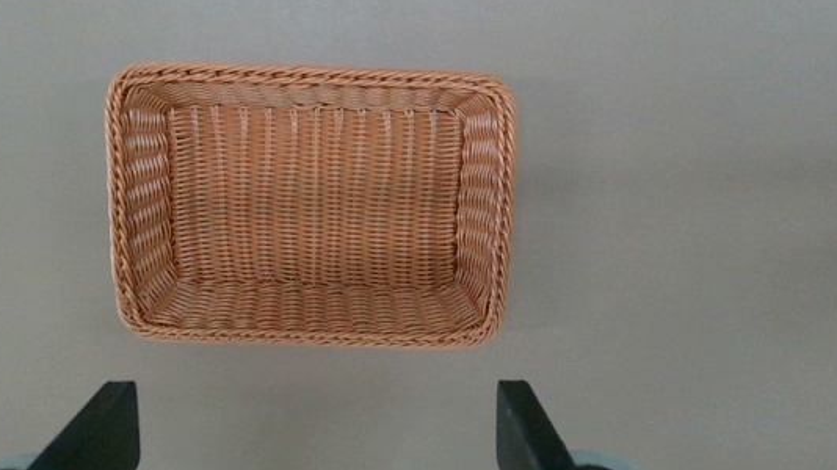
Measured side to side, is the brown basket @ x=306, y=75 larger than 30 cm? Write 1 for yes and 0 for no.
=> 0
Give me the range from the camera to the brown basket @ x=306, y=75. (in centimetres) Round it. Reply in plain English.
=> The brown basket @ x=306, y=75 is at a depth of 50 cm.
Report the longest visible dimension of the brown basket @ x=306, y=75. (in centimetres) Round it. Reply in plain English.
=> Measured along its longest side, the brown basket @ x=306, y=75 is about 34 cm.
